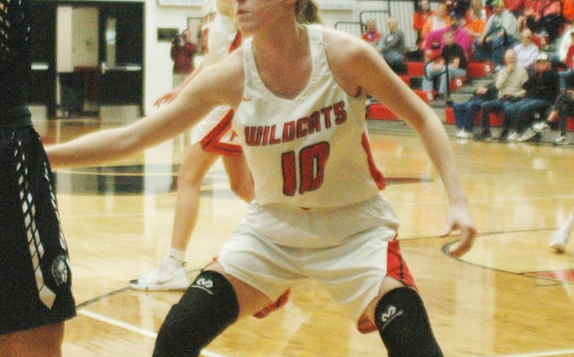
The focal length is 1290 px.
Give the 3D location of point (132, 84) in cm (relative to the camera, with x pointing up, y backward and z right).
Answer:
(163, -2220, -267)

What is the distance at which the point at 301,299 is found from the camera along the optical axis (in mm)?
6022

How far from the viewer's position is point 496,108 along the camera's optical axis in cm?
1837

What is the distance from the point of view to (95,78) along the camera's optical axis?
74.0ft

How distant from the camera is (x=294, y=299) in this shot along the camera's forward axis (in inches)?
236

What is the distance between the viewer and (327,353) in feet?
16.2

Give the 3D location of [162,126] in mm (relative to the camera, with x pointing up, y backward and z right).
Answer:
(126, -3118, -302)

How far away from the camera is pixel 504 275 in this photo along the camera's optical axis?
6.85 m

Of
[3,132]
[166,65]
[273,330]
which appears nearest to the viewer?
[3,132]

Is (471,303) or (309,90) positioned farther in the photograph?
(471,303)

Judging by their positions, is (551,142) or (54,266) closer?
(54,266)

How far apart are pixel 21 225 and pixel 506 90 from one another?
16.4 metres

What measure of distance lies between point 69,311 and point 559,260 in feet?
17.8

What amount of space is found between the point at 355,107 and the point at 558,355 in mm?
2108

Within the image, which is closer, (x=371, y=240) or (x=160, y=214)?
(x=371, y=240)

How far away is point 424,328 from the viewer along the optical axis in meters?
3.03

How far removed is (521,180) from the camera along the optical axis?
40.1 ft

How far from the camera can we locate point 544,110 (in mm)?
17900

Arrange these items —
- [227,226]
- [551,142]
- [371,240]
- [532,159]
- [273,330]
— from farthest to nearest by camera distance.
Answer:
1. [551,142]
2. [532,159]
3. [227,226]
4. [273,330]
5. [371,240]

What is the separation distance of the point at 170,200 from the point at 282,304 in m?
6.41

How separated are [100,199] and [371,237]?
701 centimetres

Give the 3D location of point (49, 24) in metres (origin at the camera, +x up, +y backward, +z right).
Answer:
(2.74, -22.61, -4.23)

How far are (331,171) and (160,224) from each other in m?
5.44
